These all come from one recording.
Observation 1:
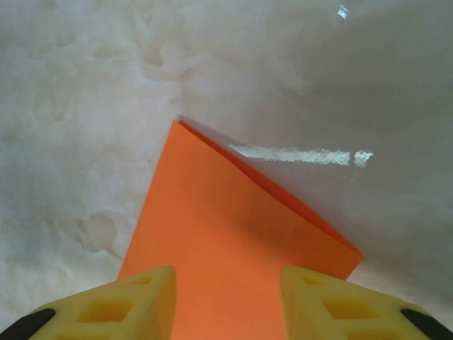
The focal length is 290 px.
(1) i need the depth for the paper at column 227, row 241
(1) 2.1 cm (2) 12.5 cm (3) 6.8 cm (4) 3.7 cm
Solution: (2)
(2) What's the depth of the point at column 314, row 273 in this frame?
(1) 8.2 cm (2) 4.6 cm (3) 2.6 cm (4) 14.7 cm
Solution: (1)
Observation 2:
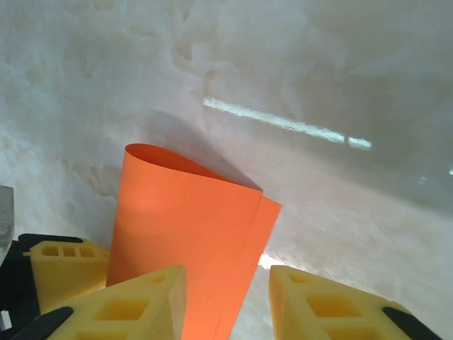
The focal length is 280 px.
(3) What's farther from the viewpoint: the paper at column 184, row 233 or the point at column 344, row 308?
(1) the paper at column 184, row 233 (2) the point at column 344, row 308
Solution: (1)
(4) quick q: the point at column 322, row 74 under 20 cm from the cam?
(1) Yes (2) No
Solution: (1)
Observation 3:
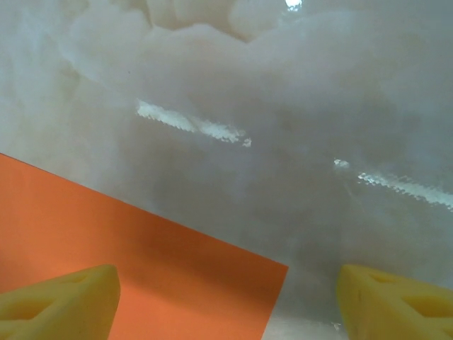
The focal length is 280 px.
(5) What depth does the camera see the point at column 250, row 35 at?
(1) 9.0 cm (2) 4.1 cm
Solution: (1)
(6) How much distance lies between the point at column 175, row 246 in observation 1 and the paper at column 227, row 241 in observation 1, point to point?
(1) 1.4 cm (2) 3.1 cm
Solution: (2)
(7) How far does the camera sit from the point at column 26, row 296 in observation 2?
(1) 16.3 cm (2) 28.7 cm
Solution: (1)
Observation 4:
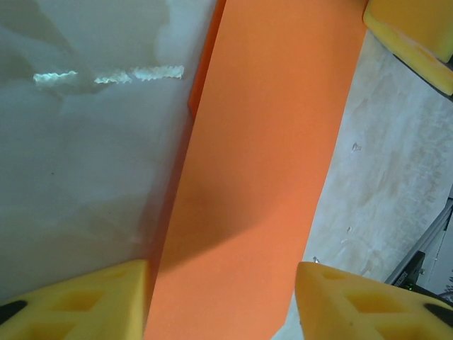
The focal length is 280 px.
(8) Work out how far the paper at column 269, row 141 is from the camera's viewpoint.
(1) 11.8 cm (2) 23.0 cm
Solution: (1)
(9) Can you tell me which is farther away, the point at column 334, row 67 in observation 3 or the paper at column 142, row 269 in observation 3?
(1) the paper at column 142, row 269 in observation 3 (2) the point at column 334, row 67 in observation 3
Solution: (1)
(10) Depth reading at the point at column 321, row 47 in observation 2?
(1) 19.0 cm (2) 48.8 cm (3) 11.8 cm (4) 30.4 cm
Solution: (3)
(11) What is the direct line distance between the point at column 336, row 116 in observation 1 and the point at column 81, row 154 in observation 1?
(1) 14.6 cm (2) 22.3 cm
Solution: (1)
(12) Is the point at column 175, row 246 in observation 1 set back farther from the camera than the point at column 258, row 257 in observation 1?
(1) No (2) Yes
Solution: (2)
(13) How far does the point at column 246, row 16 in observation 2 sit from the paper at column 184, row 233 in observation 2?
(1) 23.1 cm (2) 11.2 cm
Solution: (2)
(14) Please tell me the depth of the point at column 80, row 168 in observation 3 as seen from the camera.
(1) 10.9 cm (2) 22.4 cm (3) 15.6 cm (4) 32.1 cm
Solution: (1)
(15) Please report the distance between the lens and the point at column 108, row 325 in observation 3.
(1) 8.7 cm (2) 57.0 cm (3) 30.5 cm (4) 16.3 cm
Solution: (1)
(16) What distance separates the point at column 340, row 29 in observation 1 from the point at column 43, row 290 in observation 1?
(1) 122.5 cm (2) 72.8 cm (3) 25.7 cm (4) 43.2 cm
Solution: (3)
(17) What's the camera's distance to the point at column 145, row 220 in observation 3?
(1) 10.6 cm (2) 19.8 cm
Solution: (1)
